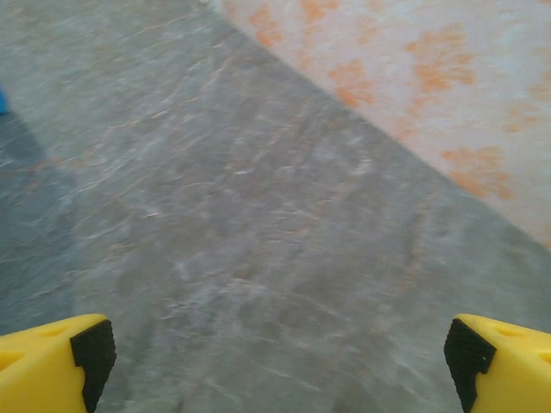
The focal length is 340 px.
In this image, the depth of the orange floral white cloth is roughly 244 millimetres.
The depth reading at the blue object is 229 millimetres.
